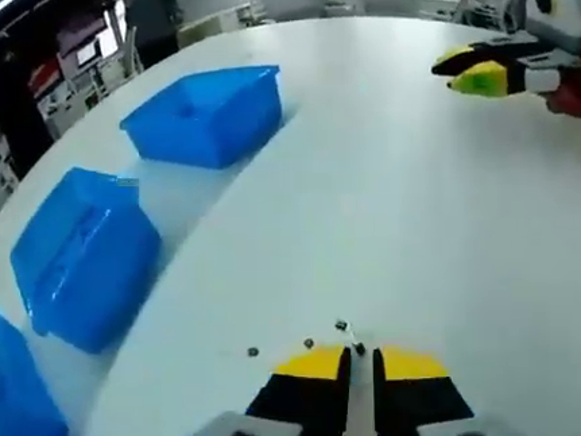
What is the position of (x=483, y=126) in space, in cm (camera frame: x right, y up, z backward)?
(18.2, 9.2, -21.8)

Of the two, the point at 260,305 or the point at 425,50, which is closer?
the point at 260,305

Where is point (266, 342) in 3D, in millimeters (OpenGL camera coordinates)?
(-15, -63, -137)

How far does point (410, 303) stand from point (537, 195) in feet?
0.447

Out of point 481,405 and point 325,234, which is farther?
point 325,234

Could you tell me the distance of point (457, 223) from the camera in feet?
0.509

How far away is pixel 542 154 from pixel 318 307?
0.238 metres

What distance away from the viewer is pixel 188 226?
8.30 inches

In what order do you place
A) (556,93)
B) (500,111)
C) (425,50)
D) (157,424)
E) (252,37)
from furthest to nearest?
1. (252,37)
2. (425,50)
3. (500,111)
4. (556,93)
5. (157,424)

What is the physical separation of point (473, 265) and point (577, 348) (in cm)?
8.4

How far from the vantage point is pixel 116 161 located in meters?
0.342

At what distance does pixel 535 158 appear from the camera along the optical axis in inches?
6.90

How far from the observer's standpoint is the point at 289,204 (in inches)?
7.87

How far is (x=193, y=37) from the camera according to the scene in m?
3.308

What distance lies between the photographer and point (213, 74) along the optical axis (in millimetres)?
314

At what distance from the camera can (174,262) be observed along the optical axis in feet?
0.622

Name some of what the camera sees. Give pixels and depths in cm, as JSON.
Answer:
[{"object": "white table", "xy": [441, 234], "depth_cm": 15.3}]

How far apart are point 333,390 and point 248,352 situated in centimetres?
6.9
